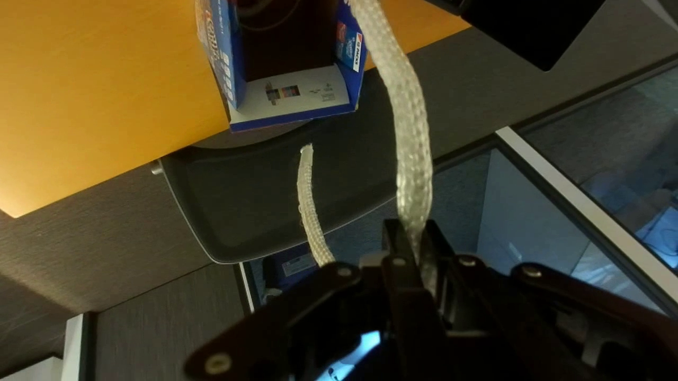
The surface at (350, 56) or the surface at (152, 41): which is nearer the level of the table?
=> surface at (152, 41)
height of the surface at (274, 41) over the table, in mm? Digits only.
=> 20
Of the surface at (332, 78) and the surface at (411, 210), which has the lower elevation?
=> surface at (332, 78)
